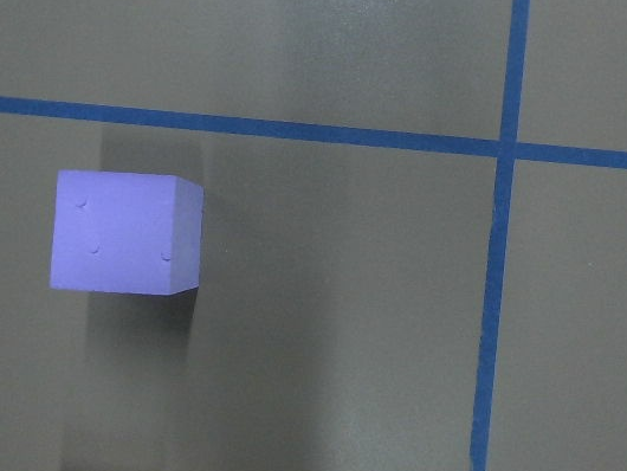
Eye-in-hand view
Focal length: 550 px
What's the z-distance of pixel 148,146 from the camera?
13.1 inches
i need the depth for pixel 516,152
12.9 inches
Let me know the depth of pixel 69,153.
13.2 inches
